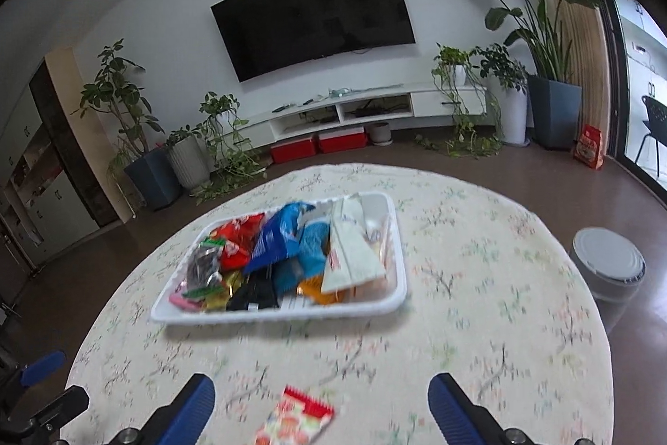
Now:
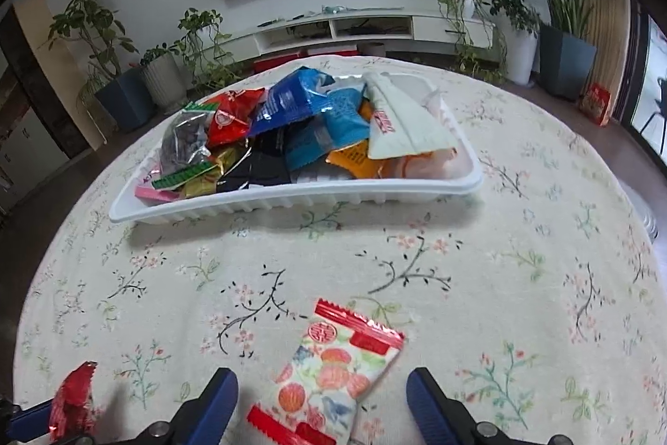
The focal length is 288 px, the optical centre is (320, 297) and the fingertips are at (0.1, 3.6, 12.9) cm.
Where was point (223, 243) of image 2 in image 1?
[231, 345]
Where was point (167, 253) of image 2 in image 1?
[194, 348]
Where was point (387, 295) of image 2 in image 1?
[330, 384]
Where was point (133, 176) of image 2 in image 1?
[167, 285]
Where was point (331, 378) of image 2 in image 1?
[286, 431]
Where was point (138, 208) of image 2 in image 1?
[172, 314]
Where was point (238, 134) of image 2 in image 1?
[242, 262]
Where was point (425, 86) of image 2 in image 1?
[385, 205]
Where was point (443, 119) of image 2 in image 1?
[388, 243]
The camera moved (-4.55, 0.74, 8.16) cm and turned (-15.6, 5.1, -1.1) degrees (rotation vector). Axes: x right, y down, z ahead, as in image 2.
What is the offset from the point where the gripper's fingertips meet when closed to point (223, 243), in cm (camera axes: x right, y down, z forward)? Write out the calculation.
Same point in image 1: (231, 345)
Lens distortion: too large to triangulate
Depth by eye ≈ 17.8 cm
Right of the camera ≈ -6.4 cm
Down from the camera ≈ -3.5 cm
From the fingertips = (right, down, depth) - fingertips = (-6.4, -3.5, 17.8) - (0.1, 3.6, 12.9) = (-6.5, -7.1, 4.9) cm
If I closed now, would that point be between the fingertips? no
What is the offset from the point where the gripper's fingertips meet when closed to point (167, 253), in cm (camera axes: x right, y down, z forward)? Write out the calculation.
Same point in image 1: (194, 348)
Lens distortion: too large to triangulate
Depth by eye ≈ 18.8 cm
Right of the camera ≈ -11.2 cm
Down from the camera ≈ -3.2 cm
From the fingertips = (right, down, depth) - fingertips = (-11.2, -3.2, 18.8) - (0.1, 3.6, 12.9) = (-11.3, -6.8, 5.9) cm
If I closed now, would that point be between the fingertips? no
